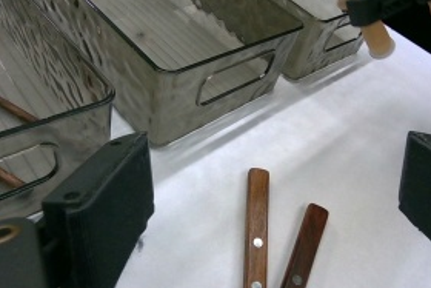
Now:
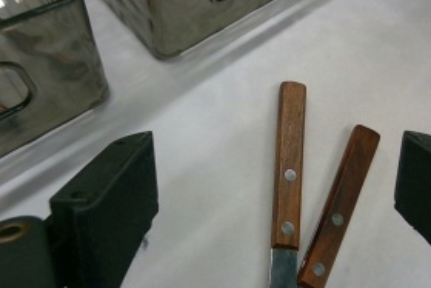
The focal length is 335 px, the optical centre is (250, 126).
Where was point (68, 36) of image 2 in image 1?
[96, 126]
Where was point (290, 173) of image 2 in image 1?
[257, 241]
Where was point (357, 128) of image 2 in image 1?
[310, 206]
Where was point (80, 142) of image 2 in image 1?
hidden
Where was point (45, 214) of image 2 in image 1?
hidden
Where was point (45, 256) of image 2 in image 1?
on the gripper
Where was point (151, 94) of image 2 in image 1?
hidden
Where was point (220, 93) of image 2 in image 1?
[200, 176]
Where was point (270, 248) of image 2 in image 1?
out of view
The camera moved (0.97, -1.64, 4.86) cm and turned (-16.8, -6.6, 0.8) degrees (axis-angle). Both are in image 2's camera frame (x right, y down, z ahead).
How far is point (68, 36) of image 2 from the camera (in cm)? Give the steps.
Match in image 1: (96, 126)
Lens distortion: small
Without the rotation = (96, 126) rotated by (16.8, 6.6, -0.8) degrees = (135, 29)
Parallax in x = 135 − 68 = 67 px
Pixels from centre = 135 − 250 = -115 px
Depth = (focal length × move right − pixels from centre × move ahead) / parallax = (335 × 0.97 − (-115) × 4.86) / 67 = (324.95 − (-558.9)) / 67 = 883.85 / 67 = 13.2 cm
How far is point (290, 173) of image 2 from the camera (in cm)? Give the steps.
Match in image 1: (257, 241)
Lens distortion: small
Without the rotation = (257, 241) rotated by (16.8, 6.6, -0.8) degrees = (296, 139)
Parallax in y = 139 − 173 = -34 px
Pixels from centre = 139 − 126 = 13 px
Depth = (focal length × move down − pixels from centre × move ahead) / parallax = (335 × (-1.64) − 13 × 4.86) / (-34) = (-549.4 − 63.18) / (-34) = -612.58 / (-34) = 18.0 cm
